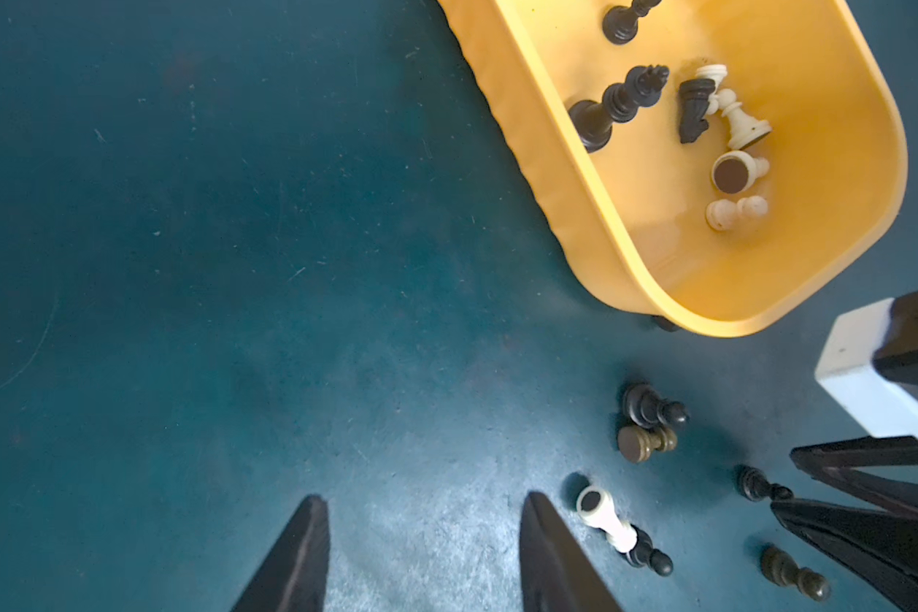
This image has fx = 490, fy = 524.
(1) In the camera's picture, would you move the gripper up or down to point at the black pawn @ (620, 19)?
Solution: up
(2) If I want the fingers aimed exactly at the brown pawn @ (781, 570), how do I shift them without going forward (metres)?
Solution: 0.179 to the right, 0.153 down
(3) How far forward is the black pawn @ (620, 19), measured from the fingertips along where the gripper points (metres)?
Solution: 0.222
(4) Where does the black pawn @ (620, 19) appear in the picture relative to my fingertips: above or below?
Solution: above
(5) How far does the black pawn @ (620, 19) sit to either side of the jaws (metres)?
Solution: 0.105 to the right
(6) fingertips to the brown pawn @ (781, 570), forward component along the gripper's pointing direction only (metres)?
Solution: 0.089
